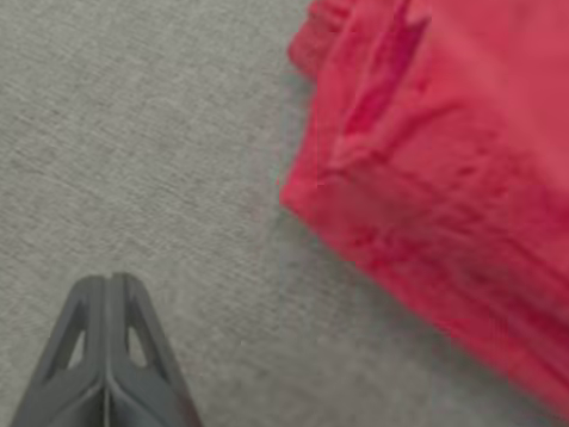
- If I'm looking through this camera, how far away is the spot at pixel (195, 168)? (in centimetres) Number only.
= 14.6
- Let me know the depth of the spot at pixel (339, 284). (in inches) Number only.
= 5.2
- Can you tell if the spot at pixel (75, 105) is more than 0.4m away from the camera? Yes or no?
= No
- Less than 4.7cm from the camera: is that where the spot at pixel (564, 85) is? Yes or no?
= No
